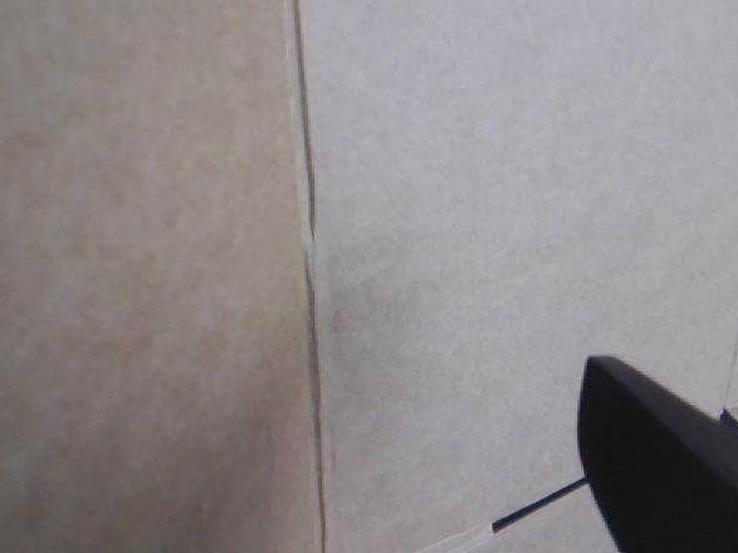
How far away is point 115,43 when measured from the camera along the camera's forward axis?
104 millimetres

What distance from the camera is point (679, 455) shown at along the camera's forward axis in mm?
88

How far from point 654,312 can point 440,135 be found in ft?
0.370

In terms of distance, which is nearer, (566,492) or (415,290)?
(415,290)

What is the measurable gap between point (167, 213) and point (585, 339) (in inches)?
5.34

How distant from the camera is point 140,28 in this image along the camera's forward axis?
105 mm

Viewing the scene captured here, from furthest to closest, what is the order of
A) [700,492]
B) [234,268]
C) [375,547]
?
1. [375,547]
2. [234,268]
3. [700,492]

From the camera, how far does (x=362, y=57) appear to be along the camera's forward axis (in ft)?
0.415

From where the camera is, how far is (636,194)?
184 mm

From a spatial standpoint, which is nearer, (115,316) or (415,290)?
(115,316)

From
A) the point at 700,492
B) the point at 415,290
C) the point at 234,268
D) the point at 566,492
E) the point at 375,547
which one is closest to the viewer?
the point at 700,492

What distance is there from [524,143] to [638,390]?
7.5 cm

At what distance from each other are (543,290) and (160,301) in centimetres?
10.7

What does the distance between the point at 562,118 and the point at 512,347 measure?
66 mm

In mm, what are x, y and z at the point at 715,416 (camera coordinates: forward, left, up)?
(256, -139, -56)

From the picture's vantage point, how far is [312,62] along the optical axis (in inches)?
4.79

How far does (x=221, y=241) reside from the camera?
12.6 cm

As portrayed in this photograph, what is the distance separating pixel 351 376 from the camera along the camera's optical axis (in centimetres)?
15.6

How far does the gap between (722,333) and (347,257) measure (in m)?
0.167

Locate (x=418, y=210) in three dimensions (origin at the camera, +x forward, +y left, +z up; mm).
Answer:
(148, -12, 16)

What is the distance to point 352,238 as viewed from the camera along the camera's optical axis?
141 millimetres

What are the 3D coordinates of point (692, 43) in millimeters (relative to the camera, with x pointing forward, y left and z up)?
(173, -90, 65)

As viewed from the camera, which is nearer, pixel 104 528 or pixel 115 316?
pixel 104 528
